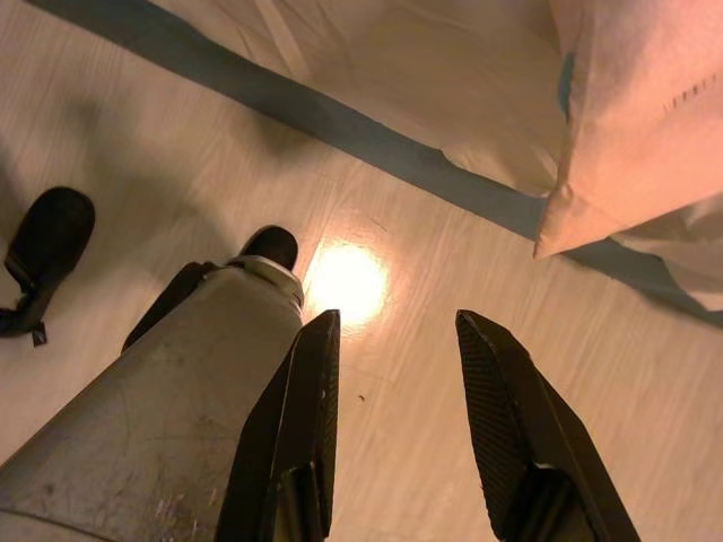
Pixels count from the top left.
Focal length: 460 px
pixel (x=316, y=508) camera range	7.2 centimeters
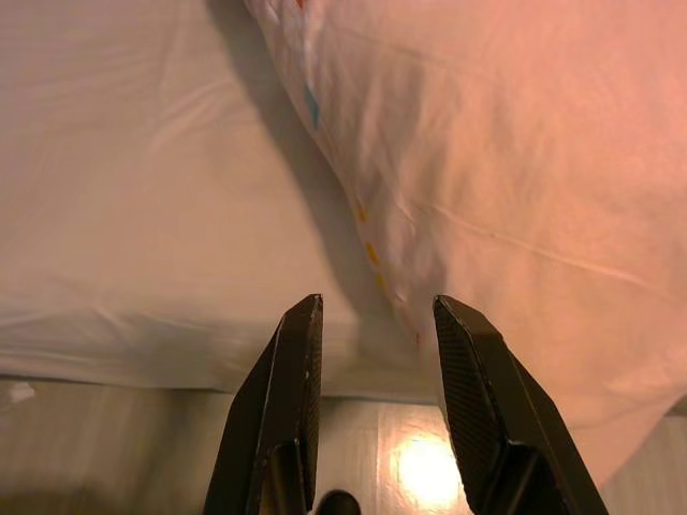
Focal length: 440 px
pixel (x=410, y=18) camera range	23.0 centimeters
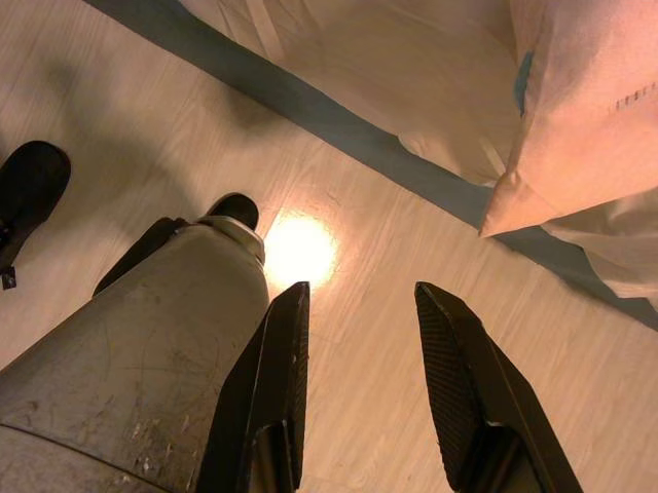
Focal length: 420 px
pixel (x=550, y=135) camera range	15.7 centimeters
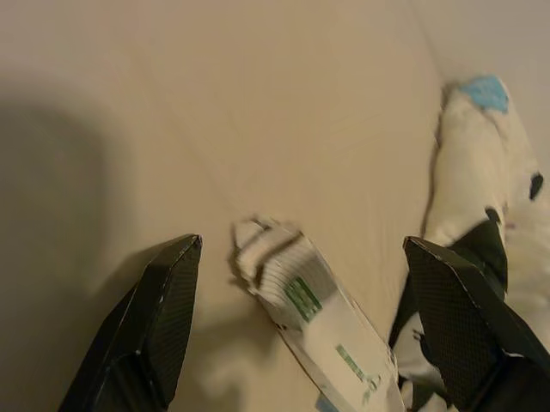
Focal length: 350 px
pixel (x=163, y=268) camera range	8.2 centimeters
